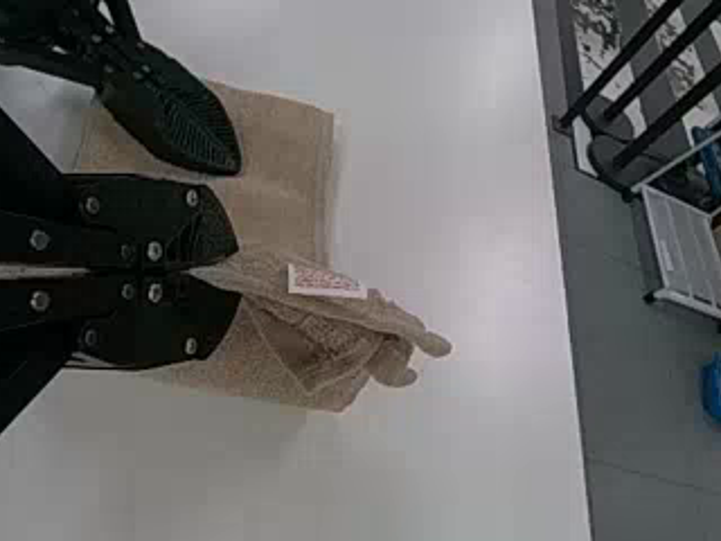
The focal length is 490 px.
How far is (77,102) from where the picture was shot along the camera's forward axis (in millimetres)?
363

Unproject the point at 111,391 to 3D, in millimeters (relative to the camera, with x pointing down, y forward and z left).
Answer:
(66, 280, 136)

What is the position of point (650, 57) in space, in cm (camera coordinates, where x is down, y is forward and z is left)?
(-132.8, 287.0, -180.2)

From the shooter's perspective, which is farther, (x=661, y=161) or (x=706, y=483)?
(x=661, y=161)

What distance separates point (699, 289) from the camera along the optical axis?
1.743m

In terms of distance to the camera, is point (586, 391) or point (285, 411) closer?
point (285, 411)

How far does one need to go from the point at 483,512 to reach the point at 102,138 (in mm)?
355

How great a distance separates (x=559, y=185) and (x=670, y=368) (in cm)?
78.8

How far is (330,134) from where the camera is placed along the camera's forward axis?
1.304 feet

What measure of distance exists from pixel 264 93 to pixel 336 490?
294mm

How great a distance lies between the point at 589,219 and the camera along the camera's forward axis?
1846mm

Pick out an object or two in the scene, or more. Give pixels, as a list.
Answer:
- sewn label (327,280)

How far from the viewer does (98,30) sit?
1.048 ft

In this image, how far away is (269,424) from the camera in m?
0.298

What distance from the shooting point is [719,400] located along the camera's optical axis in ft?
4.980

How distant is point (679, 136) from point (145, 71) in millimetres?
2814

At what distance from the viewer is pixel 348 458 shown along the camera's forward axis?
303mm

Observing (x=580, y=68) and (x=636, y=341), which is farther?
(x=580, y=68)
